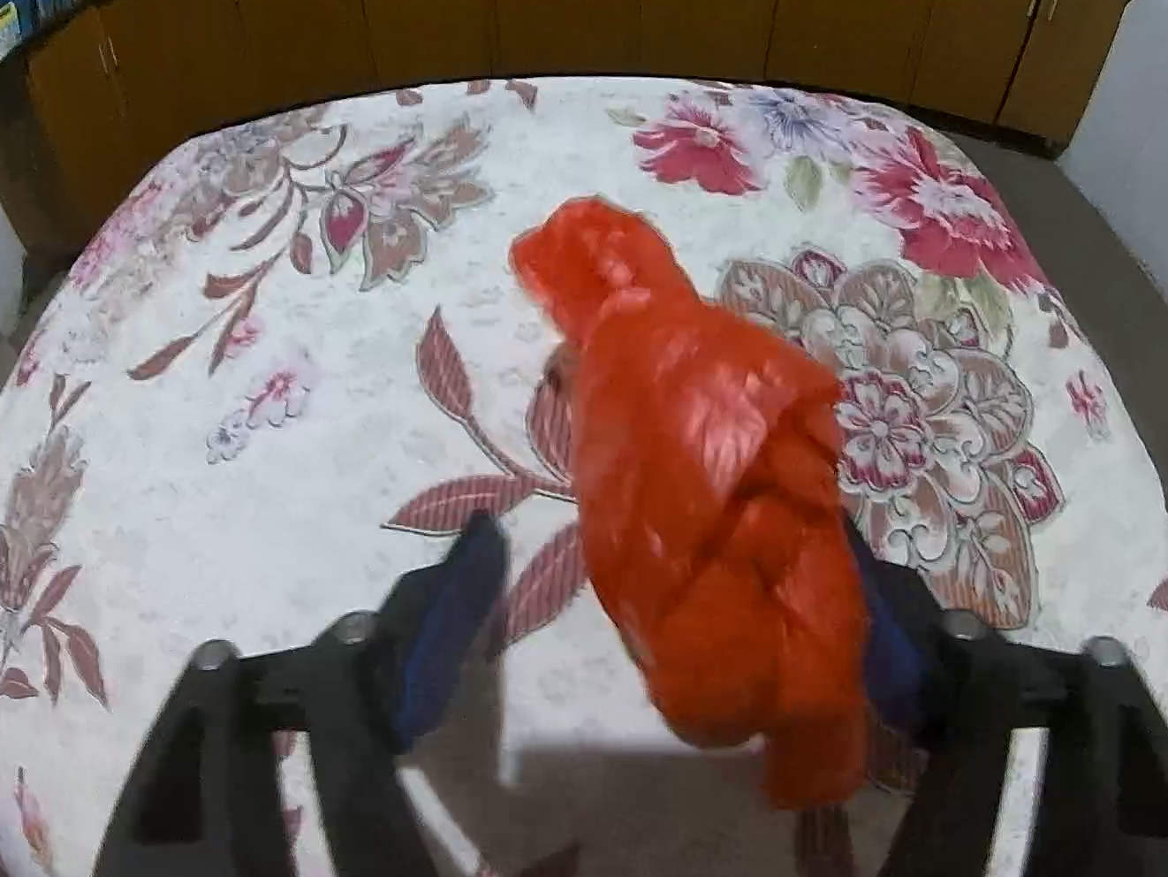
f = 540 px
<question>For a 7 cm opening, is the orange plastic bag at (x=706, y=439) narrow enough? (yes/no)</question>
<answer>yes</answer>
<question>depth from camera for the orange plastic bag at (x=706, y=439)
Measure in centimeters. Round it.</question>
<answer>approximately 7 cm</answer>
